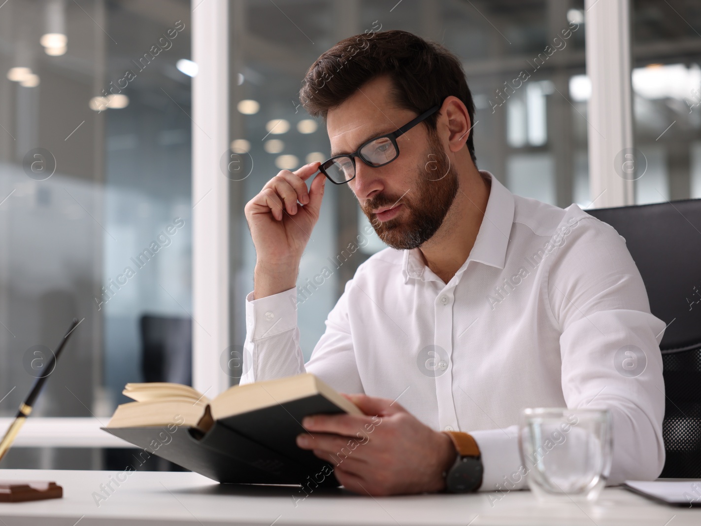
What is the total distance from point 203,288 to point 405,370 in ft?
4.78

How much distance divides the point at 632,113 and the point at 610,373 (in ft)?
5.24

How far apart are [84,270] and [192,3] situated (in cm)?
126

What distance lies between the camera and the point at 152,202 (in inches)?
121

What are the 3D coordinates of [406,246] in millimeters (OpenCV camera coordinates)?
(129, -38, 1619)

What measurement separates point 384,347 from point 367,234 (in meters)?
1.16

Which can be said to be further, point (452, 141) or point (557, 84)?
point (557, 84)

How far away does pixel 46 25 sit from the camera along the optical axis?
3237 millimetres

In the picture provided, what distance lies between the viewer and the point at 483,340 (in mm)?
1461

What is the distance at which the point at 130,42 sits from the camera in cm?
314

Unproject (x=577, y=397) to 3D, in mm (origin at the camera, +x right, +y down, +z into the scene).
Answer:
(363, 215, 1135)

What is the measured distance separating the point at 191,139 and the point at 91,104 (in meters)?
0.55

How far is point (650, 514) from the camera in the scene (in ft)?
2.25

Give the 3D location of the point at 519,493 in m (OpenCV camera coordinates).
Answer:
(0.20, 0.27, 0.84)

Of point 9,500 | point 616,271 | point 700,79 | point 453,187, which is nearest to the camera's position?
point 9,500

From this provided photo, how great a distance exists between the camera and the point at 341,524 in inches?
25.0

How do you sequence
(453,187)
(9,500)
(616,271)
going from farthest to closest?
(453,187), (616,271), (9,500)

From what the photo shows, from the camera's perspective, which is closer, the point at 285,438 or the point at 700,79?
the point at 285,438

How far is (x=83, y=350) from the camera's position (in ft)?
10.3

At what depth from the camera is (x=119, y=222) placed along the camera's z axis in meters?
3.11

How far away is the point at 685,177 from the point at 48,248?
2.68m

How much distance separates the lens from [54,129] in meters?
3.20

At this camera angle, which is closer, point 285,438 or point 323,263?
point 285,438
